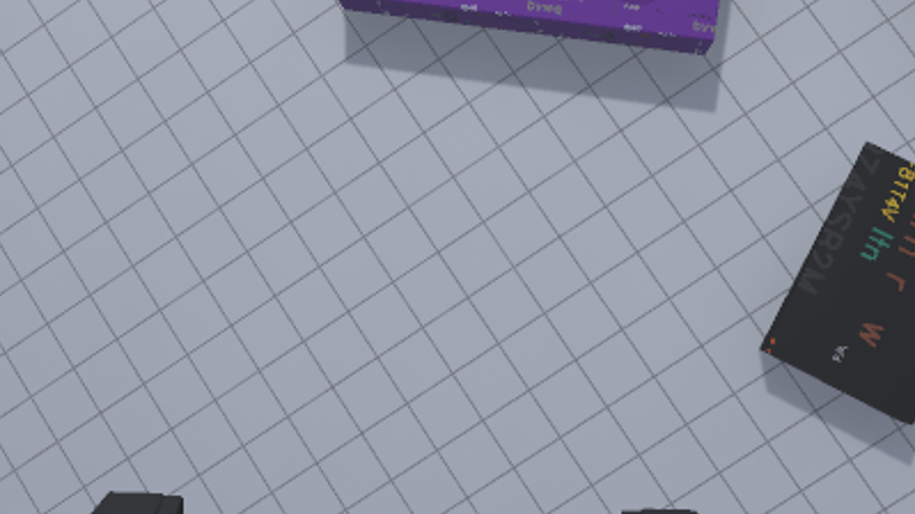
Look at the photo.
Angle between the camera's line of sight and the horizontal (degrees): 85
